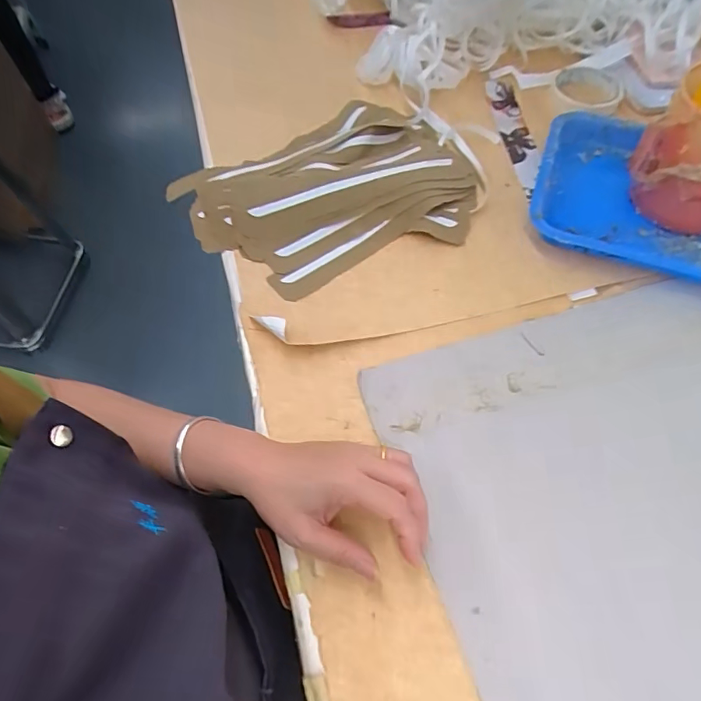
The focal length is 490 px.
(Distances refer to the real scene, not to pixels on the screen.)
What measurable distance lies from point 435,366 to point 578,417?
4.96 inches

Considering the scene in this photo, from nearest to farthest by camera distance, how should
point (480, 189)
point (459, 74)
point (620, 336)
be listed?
1. point (620, 336)
2. point (480, 189)
3. point (459, 74)

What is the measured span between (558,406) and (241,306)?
11.65 inches

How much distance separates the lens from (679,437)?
406mm

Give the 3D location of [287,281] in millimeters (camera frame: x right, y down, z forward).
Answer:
(-62, -68, 482)

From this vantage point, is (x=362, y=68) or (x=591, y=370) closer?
(x=591, y=370)

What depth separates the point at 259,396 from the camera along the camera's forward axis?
1.364 ft

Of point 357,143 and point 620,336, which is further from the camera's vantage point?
point 357,143

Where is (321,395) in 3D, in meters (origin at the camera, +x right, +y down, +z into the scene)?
(-0.025, 0.038, 0.416)

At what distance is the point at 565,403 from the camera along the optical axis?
1.374ft

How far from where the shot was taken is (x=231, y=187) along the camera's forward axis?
52.0 centimetres

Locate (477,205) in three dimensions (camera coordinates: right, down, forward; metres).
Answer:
(0.138, -0.159, 0.533)

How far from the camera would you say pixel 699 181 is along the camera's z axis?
18.03 inches

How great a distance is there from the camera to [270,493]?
12.88 inches

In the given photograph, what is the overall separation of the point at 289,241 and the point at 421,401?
21.4 cm

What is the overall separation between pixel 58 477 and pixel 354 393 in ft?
0.746

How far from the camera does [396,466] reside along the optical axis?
0.341 meters

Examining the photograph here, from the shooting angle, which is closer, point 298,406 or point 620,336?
point 298,406

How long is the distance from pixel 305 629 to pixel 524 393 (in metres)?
0.256

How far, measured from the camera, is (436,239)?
1.692 feet

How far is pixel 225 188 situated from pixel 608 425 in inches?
16.87

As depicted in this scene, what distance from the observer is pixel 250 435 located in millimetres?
368

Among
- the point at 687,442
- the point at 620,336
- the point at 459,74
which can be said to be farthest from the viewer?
the point at 459,74
